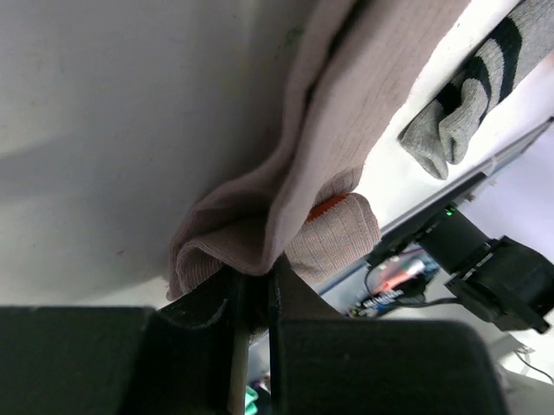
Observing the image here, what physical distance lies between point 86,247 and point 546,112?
0.542 metres

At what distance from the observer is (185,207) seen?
10.7cm

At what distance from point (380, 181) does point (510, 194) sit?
1.790ft

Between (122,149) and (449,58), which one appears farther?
(449,58)

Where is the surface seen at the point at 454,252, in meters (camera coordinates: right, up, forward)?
(0.207, -0.050, 0.388)

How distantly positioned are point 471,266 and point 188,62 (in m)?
0.396

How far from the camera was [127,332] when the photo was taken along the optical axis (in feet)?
0.108

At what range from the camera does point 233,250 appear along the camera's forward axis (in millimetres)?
108

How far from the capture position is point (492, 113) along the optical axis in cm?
25.8

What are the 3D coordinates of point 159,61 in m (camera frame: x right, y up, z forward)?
(-0.023, 0.029, 0.066)

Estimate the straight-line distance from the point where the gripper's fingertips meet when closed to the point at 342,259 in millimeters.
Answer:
37

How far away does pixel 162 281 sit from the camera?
0.439ft

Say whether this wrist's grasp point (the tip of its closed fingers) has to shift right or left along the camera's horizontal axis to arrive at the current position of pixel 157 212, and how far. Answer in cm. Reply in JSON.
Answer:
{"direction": "left", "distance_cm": 2.9}

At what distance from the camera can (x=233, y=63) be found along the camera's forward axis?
0.077 m

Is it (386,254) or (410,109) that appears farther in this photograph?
(386,254)

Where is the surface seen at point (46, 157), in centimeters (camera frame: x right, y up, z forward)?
(-4.5, 1.0, 6.6)

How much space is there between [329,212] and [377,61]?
0.073m

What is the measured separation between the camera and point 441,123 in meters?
0.156

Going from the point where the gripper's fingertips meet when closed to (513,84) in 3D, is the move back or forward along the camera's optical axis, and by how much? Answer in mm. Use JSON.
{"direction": "forward", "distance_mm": 46}

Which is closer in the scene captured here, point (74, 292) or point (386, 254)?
point (74, 292)

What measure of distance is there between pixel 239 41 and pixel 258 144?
1.42 inches

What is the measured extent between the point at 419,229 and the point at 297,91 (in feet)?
1.154

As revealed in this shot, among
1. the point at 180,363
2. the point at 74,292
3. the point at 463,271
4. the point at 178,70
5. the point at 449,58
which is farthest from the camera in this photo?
the point at 463,271

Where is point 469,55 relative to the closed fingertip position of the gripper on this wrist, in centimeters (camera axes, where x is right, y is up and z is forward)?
(9.4, 8.8, 0.3)

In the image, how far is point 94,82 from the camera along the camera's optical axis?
6.1 cm

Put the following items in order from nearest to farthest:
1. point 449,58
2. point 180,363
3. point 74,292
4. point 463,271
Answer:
point 180,363 → point 74,292 → point 449,58 → point 463,271

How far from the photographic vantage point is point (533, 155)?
1.833ft
